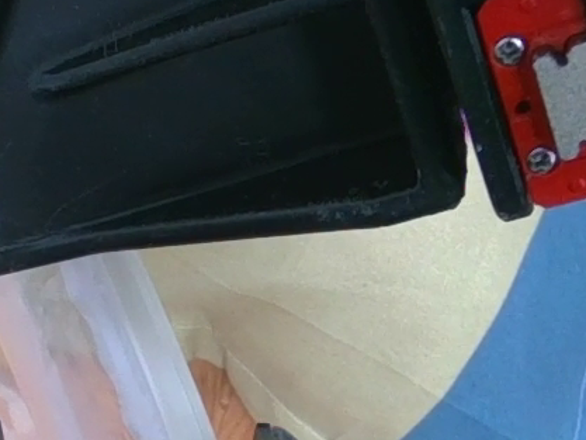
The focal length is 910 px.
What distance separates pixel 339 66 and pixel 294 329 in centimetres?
22.3

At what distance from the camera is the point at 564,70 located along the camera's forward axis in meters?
0.079

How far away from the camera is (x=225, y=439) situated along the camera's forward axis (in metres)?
0.397

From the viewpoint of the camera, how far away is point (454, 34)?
0.268ft

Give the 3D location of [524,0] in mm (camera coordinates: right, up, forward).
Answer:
(18, 17, 80)

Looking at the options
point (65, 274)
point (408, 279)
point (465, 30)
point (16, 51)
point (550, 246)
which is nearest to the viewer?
point (465, 30)

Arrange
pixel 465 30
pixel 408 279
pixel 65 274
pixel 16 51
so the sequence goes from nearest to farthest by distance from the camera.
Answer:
pixel 465 30
pixel 16 51
pixel 65 274
pixel 408 279

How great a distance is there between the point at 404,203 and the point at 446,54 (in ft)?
0.064

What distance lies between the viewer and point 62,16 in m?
0.111

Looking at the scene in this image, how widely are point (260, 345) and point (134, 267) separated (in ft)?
0.619

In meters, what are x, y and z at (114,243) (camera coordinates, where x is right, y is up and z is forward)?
(-0.024, -0.003, 0.120)

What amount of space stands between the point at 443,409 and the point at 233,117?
24.0cm

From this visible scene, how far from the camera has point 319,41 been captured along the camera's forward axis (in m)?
0.102

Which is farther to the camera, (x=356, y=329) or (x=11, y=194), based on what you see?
(x=356, y=329)

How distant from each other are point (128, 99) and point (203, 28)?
0.046ft

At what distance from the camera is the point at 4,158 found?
12.2 cm

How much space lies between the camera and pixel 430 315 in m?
0.314

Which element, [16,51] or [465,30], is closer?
[465,30]

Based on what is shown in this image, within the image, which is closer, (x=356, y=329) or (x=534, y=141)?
(x=534, y=141)

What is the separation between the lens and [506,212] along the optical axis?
0.089 m

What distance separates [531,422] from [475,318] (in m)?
0.055

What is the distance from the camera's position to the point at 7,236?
128 mm

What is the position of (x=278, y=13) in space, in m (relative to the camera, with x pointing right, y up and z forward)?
(-0.002, 0.022, 0.101)
